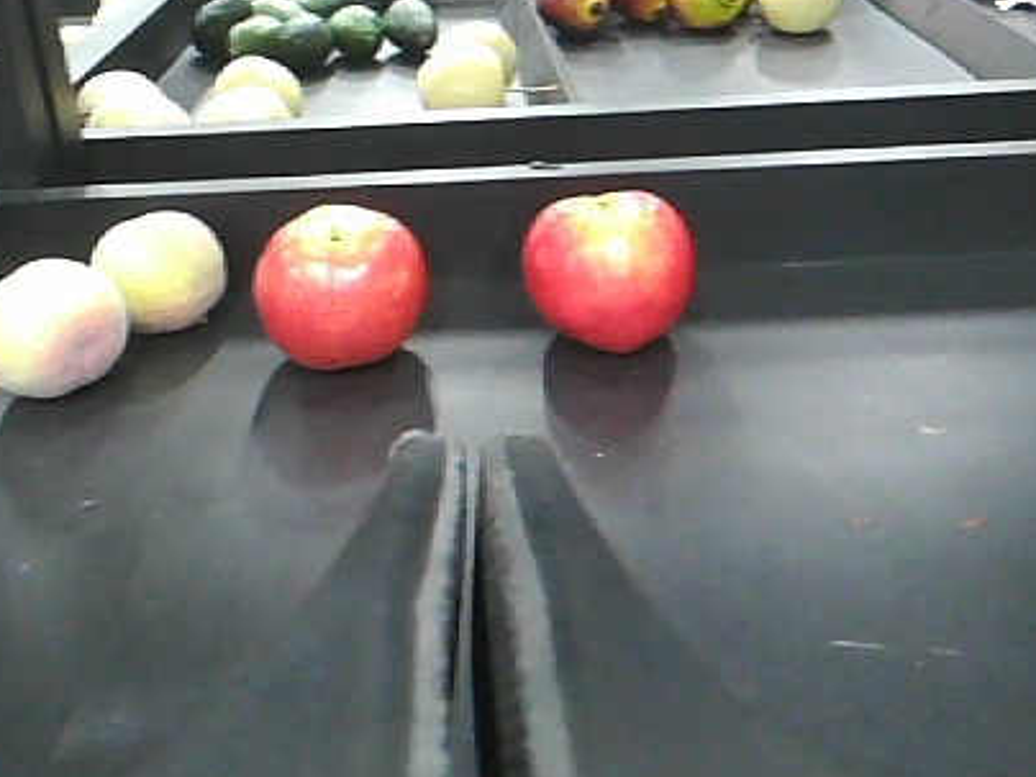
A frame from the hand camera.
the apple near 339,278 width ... 0.098 metres
